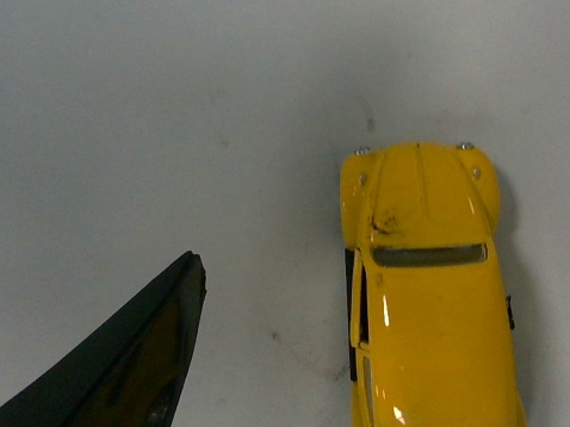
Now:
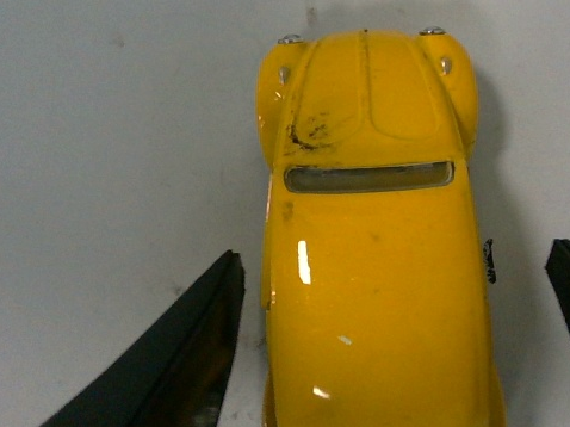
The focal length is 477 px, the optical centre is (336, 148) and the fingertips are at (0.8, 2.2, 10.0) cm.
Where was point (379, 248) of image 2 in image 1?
[442, 305]
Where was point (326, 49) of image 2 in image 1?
[392, 160]
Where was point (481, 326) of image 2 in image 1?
[509, 358]
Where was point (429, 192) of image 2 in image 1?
[472, 267]
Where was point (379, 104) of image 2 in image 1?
[432, 202]
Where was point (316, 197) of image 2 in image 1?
[397, 270]
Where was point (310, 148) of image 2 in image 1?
[386, 233]
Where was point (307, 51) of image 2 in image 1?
[377, 161]
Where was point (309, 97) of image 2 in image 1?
[382, 196]
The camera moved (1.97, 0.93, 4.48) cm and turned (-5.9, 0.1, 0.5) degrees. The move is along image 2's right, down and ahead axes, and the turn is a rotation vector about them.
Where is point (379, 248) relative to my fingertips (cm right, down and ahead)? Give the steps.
Same point in image 1: (442, 305)
Lens distortion: small
Corrected for the turn = (442, 305) rotated by (5.9, -0.1, -0.5) degrees = (439, 251)
Parallax in x = 439 − 379 = 60 px
Pixels from centre = 439 − 336 = 103 px
Depth = (focal length × move right − pixels from centre × move ahead) / parallax = (477 × 1.97 − 103 × 4.48) / 60 = (939.69 − 461.44) / 60 = 478.25 / 60 = 8.0 cm
Right of the camera = (x − centre x) × depth / focal length = (379 − 336) × 8.0 / 477 = 0.7 cm
Down from the camera = (y − centre y) × depth / focal length = (248 − 148) × 8.0 / 477 = 1.7 cm
Offset = (right, down, depth) − fingertips = (0.7, 1.7, 8.0) − (0.8, 2.2, 10.0) = (-0.1, -0.5, -2.0) cm
Between the fingers? maybe
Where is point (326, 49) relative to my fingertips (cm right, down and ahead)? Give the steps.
Same point in image 1: (392, 160)
Lens distortion: small
Corrected for the turn = (392, 160) rotated by (5.9, -0.1, -0.5) degrees = (391, 110)
Parallax in x = 391 − 326 = 65 px
Pixels from centre = 391 − 336 = 55 px
Depth = (focal length × move right − pixels from centre × move ahead) / parallax = (477 × 1.97 − 55 × 4.48) / 65 = (939.69 − 246.4) / 65 = 693.29 / 65 = 10.7 cm
Right of the camera = (x − centre x) × depth / focal length = (326 − 336) × 10.7 / 477 = -0.2 cm
Down from the camera = (y − centre y) × depth / focal length = (49 − 148) × 10.7 / 477 = -2.2 cm
Offset = (right, down, depth) − fingertips = (-0.2, -2.2, 10.7) − (0.8, 2.2, 10.0) = (-1.0, -4.4, 0.7) cm
Between the fingers? no
